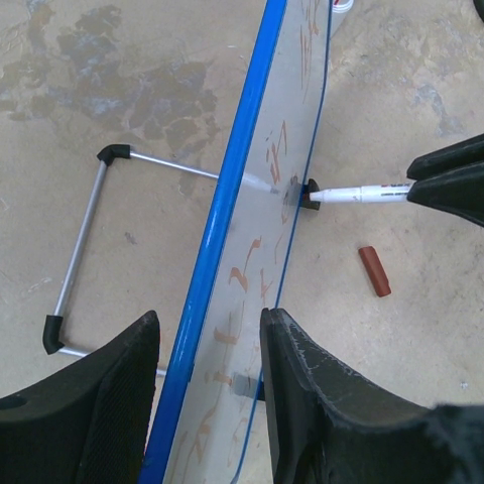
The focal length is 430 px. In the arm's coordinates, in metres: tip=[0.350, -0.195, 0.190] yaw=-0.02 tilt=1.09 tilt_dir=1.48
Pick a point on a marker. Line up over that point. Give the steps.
Marker: at (360, 191)
Where the gripper would land: (217, 316)
Offset right in the image ≈ 0.084 m
Offset up in the image ≈ 0.074 m
Image right, in the arm's axes = (cos(yaw), sin(yaw)) = (cos(-0.02), sin(-0.02)) = (1.000, -0.020)
Image up, in the arm's axes = (-sin(yaw), cos(yaw)) = (0.020, 1.000)
Move = offset right · image right + offset up · image up = 0.084 · (1.000, -0.020) + 0.074 · (0.020, 1.000) = (0.085, 0.072) m
Goal = tip + move = (0.350, -0.195) + (0.085, 0.072) = (0.435, -0.123) m
Length of the move = √(0.085² + 0.072²) = 0.111 m
Lined up before moving (within 0.02 m)? 0.111 ≥ 0.02, so no
